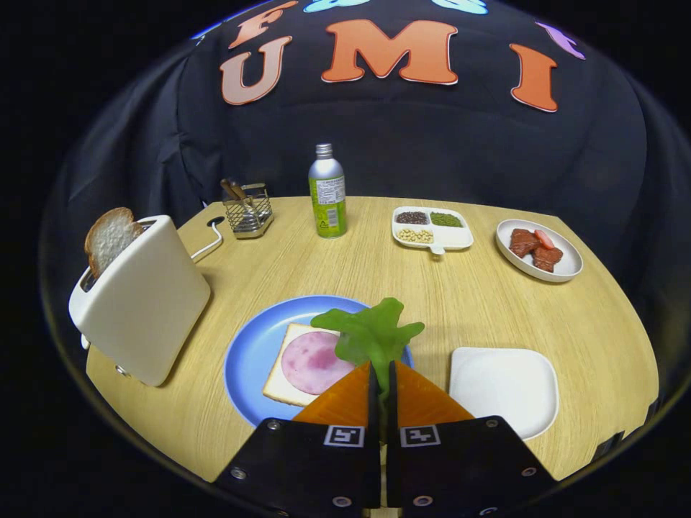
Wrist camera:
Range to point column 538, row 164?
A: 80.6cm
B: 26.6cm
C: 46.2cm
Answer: C
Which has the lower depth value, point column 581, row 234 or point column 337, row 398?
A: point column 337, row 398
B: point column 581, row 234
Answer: A
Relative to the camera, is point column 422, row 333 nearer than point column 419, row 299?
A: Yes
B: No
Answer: A
